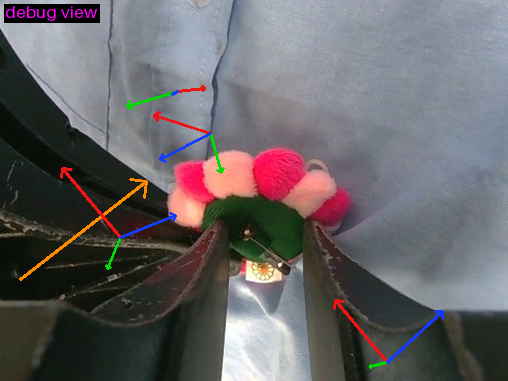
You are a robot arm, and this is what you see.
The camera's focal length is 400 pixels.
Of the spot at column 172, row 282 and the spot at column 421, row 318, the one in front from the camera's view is the spot at column 421, row 318.
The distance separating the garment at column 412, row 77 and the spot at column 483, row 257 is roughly 6.2 centimetres.
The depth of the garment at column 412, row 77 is 12.0 centimetres.
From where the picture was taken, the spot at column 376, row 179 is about 13.6 centimetres away.
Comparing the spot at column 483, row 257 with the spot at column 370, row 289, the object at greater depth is the spot at column 483, row 257.
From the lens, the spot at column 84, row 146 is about 13.1 centimetres away.
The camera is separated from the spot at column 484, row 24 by 10.5 centimetres.
